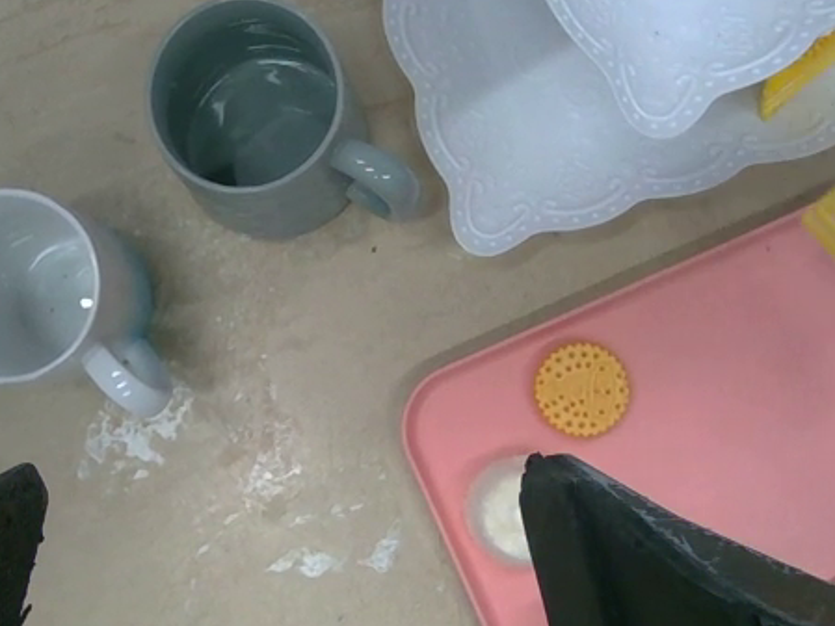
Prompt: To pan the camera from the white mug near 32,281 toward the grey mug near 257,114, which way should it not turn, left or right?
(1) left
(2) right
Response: (1) left

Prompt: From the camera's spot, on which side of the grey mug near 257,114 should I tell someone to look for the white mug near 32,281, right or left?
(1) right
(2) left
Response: (2) left

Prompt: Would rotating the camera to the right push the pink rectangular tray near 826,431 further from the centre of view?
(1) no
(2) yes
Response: (1) no

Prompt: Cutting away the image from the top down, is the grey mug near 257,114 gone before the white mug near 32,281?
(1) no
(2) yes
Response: (2) yes

